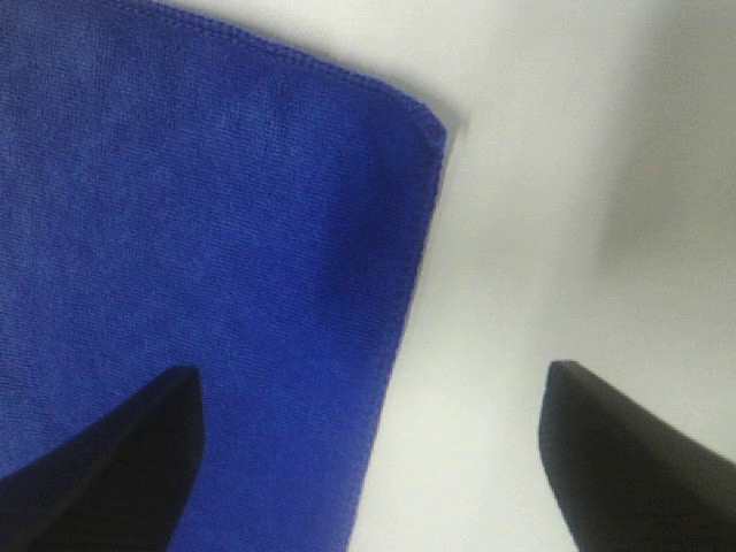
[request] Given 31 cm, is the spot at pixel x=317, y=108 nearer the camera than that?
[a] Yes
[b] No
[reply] a
